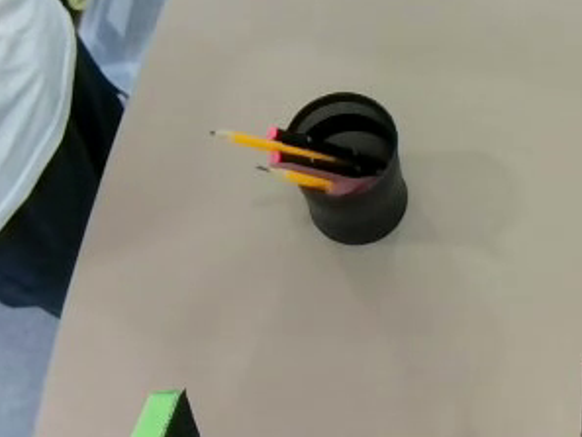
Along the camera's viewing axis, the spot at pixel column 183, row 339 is five hundred seventy-five millimetres out.
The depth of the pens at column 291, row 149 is four hundred ninety-six millimetres.
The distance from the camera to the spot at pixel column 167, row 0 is seven hundred fifteen millimetres.
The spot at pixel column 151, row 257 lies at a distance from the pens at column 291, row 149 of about one hundred eighty-five millimetres.
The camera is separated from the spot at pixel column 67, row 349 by five hundred ninety-six millimetres.
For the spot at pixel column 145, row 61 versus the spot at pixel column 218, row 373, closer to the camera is the spot at pixel column 218, row 373.
